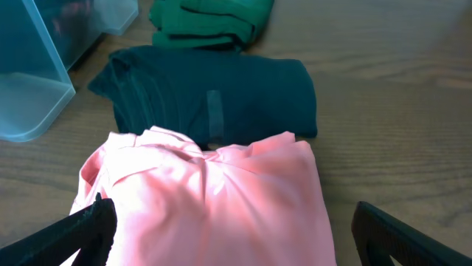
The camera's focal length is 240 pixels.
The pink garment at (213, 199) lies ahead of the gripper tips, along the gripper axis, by 5 cm.
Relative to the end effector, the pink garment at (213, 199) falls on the left.
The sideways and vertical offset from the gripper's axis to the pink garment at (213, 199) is 1 cm to the left and 4 cm down.
